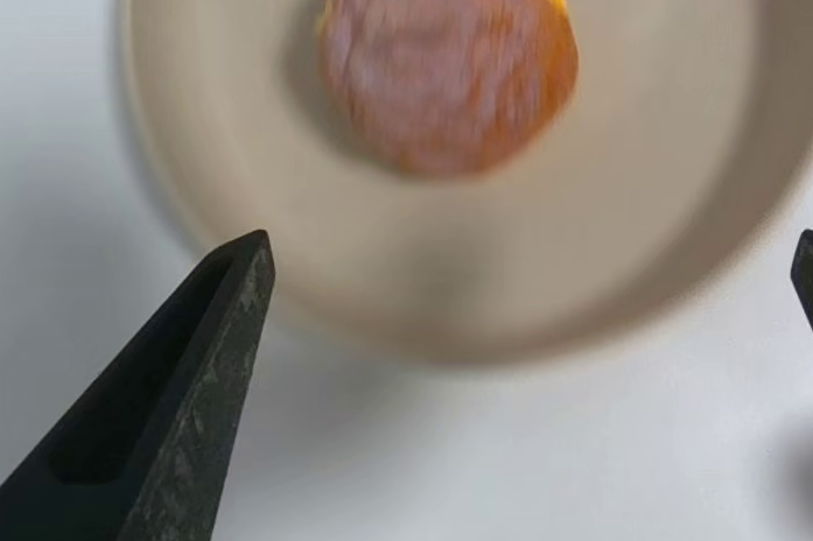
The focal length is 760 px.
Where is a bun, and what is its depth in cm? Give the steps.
Position in the image: (446, 41)
Edge pixels: (319, 70), (567, 12)
Span in pixels = sqrt((567 - 319)^2 + (70 - 12)^2) = 255 px
Real span ≈ 7.4 cm
Distance from the camera = focal length * real span / span in pixels = 760 * 7.4 / 255 = 22.1 cm
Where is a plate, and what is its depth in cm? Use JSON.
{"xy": [720, 156], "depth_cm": 24.0}
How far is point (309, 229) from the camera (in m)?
0.249
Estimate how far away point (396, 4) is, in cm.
21.2
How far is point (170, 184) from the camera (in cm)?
22.9
